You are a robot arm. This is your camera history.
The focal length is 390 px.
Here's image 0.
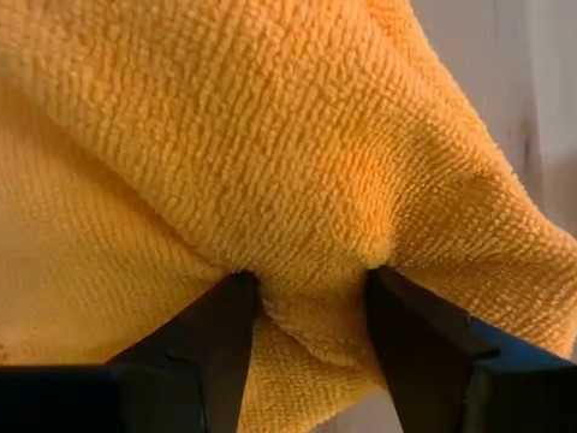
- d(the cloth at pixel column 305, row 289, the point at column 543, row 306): 2.3 inches
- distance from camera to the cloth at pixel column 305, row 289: 3.9 inches
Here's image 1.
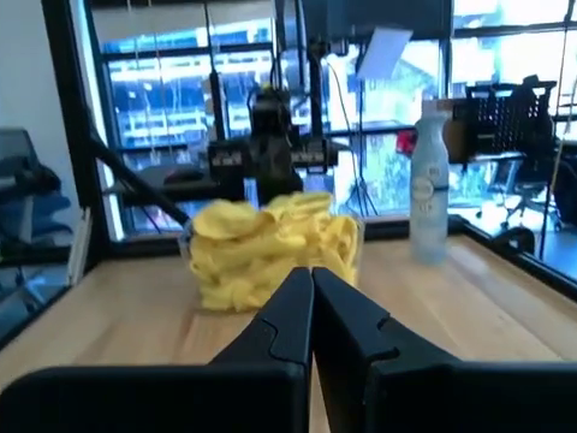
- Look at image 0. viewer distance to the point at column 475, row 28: 3.8 inches
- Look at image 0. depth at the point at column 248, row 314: 3.5 inches
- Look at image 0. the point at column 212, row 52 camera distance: 3.0 inches
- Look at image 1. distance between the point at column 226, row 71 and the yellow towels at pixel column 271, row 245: 144.1 inches
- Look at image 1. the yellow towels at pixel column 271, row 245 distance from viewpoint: 19.8 inches
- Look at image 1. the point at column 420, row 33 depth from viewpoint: 140.4 inches
